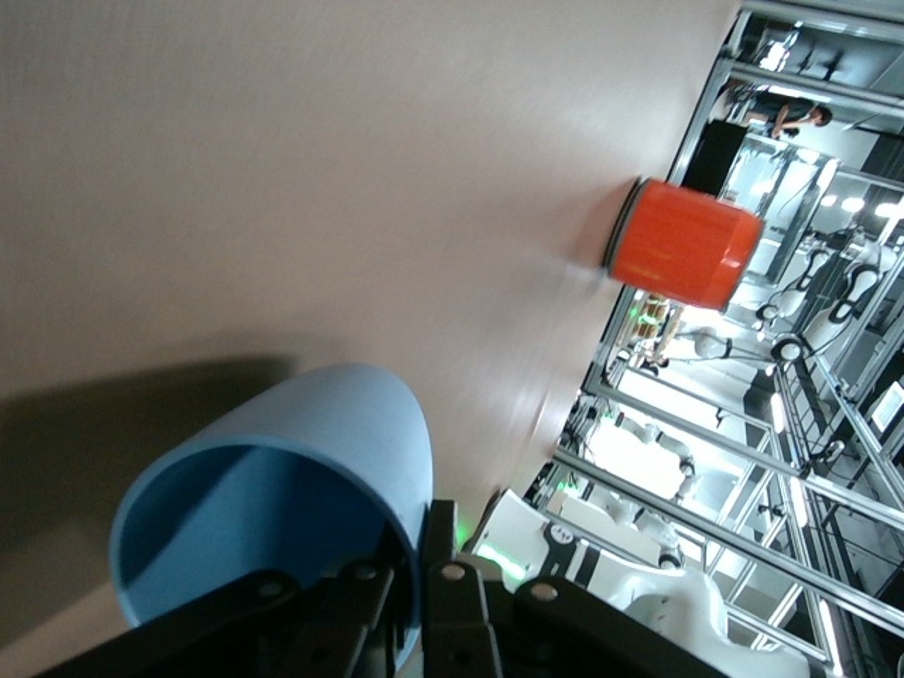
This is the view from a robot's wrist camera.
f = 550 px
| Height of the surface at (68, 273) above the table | 0.0 cm |
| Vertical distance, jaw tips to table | 8.7 cm |
